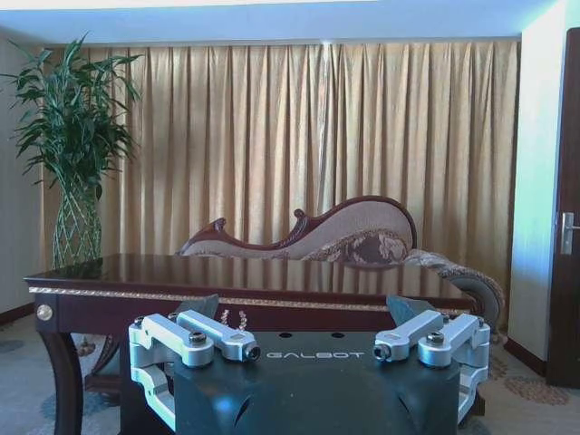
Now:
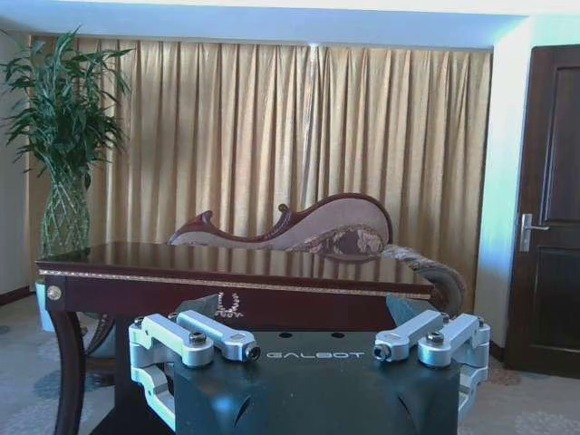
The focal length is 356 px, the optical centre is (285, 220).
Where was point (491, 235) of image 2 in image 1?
[526, 236]
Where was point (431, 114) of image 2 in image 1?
[454, 110]
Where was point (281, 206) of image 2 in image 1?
[297, 211]
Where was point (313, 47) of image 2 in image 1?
[326, 45]
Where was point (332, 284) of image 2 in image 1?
[352, 298]
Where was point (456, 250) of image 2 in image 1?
[485, 254]
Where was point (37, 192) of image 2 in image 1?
[52, 204]
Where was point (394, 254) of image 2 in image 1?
[420, 260]
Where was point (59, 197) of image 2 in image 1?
[70, 208]
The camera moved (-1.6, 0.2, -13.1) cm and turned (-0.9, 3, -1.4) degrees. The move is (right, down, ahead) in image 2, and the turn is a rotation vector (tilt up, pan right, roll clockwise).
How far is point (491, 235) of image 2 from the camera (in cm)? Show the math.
In image 1: (526, 236)
Lens distortion: small
Corrected for the turn = (526, 236) rotated by (0.9, -3, 1.4) degrees = (499, 235)
Disparity in x = 499 - 491 = 8 px, too small to triangulate
Depth by eye ≈ 258.4 cm
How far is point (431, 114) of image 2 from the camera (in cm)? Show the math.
In image 1: (454, 110)
Lens distortion: small
Corrected for the turn = (454, 110) rotated by (0.9, -3, 1.4) degrees = (435, 110)
Disparity in x = 435 - 431 = 4 px, too small to triangulate
Depth by eye ≈ 314.3 cm
